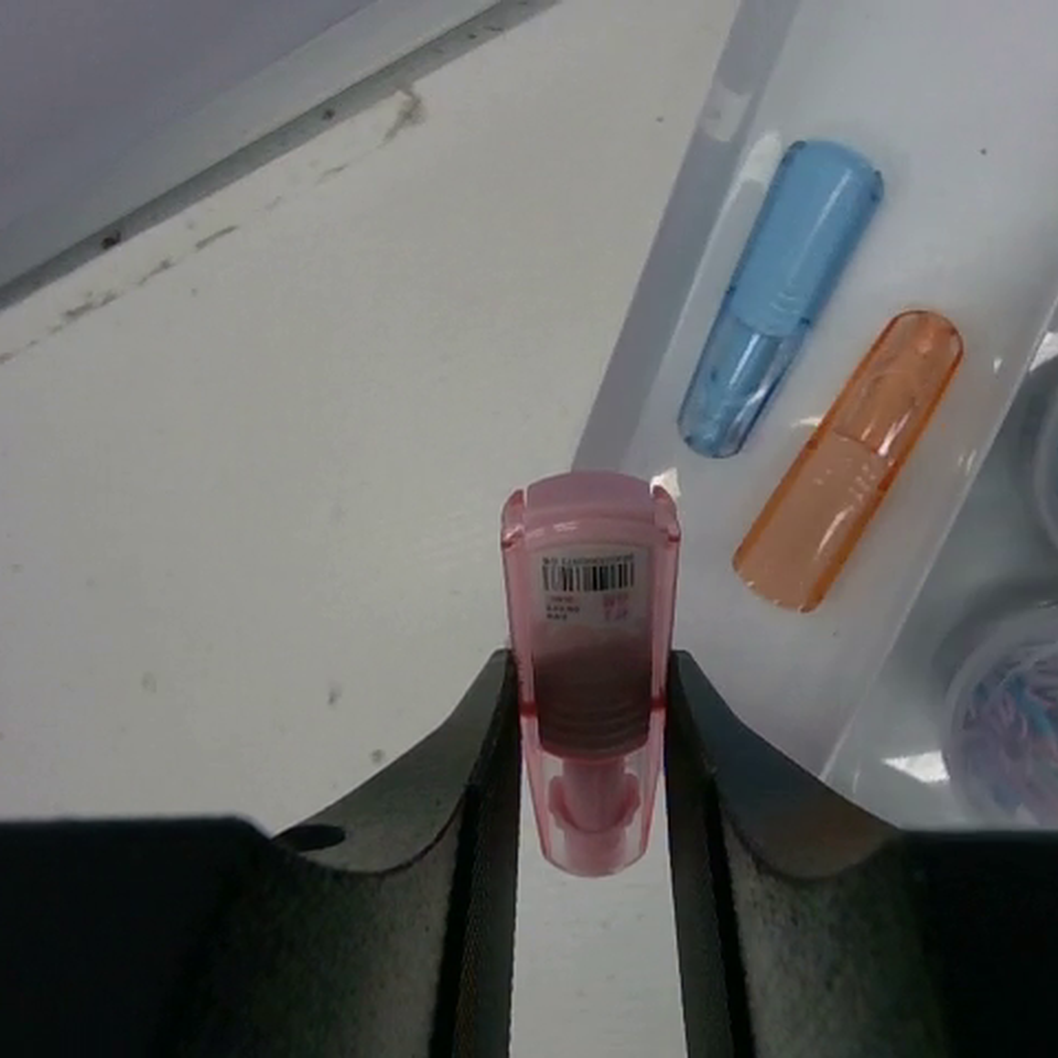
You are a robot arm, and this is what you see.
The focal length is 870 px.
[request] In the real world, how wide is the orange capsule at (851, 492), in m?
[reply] 0.024 m
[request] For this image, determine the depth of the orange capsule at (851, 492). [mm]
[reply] 227 mm
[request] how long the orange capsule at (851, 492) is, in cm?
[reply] 8.5 cm
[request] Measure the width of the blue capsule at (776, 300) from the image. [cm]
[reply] 2.5 cm
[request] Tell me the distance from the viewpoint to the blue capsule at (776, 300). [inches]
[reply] 8.9 in
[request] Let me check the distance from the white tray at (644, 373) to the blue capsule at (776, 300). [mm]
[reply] 43 mm
